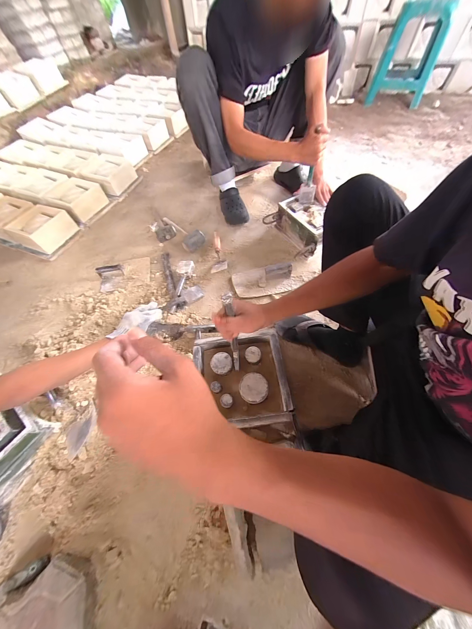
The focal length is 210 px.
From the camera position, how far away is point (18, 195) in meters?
1.037

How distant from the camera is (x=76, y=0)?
1.298 metres

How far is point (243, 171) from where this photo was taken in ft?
3.376

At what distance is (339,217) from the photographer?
0.481 meters

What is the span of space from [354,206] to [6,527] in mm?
1145

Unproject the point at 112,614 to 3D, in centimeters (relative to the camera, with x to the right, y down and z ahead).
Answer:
(-27.1, 65.8, 45.7)

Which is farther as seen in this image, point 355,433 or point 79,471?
point 79,471

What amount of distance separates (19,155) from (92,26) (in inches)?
43.34

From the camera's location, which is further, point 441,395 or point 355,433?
point 355,433

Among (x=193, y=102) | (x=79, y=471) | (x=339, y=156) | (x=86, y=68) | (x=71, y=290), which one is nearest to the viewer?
(x=79, y=471)

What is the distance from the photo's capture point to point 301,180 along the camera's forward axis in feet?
3.477

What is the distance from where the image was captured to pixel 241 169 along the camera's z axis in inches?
39.91

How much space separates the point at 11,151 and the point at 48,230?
795 mm

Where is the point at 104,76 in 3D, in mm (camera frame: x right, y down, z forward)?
(-961, -1740, 1524)

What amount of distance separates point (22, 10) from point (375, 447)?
8.364 ft

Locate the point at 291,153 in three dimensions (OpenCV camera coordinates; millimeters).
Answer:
(184, -536, 695)

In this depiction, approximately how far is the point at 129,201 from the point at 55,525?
1275 millimetres

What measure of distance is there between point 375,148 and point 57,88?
2.125 meters

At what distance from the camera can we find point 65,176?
3.508 ft

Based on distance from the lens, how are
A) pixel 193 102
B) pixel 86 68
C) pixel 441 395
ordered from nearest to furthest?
1. pixel 441 395
2. pixel 193 102
3. pixel 86 68

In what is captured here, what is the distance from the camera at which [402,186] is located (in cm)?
122.5

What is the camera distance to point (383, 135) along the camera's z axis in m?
1.396

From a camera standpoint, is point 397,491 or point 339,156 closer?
point 397,491
